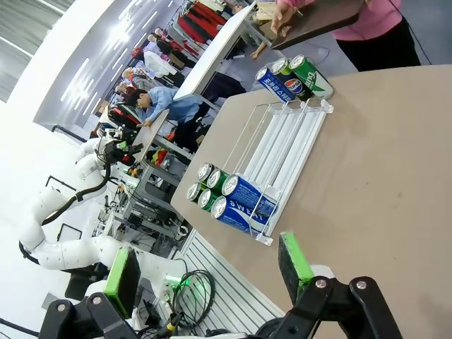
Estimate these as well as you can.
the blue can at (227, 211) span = 5.1 inches
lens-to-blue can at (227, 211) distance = 20.9 inches
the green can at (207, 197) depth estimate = 23.7 inches
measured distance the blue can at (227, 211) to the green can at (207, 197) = 3.4 inches
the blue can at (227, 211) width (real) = 1.9 inches
